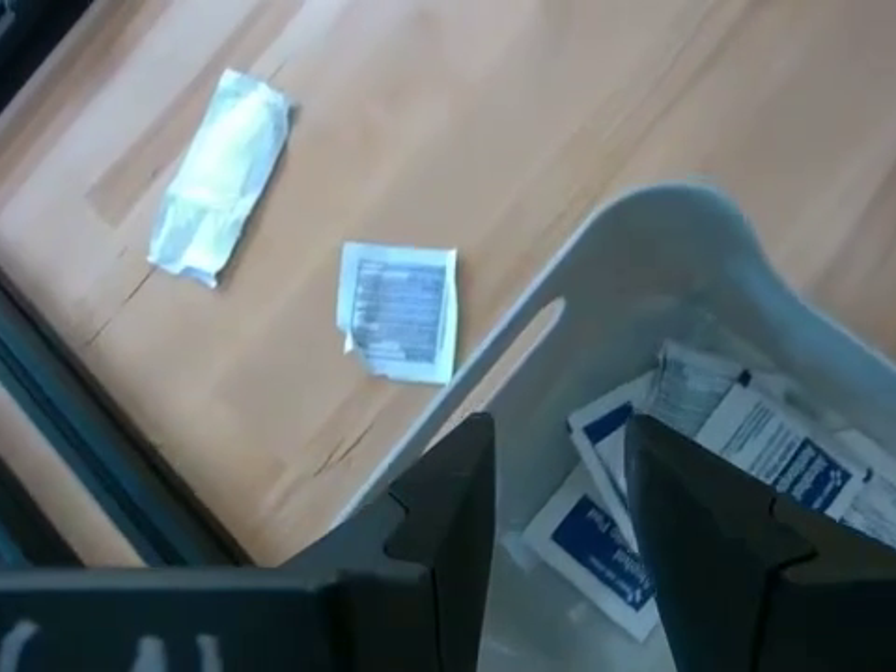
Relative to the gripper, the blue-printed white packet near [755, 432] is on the right.
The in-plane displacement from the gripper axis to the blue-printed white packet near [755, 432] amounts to 7 centimeters right and 4 centimeters down.
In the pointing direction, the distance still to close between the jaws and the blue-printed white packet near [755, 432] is 8 centimeters.
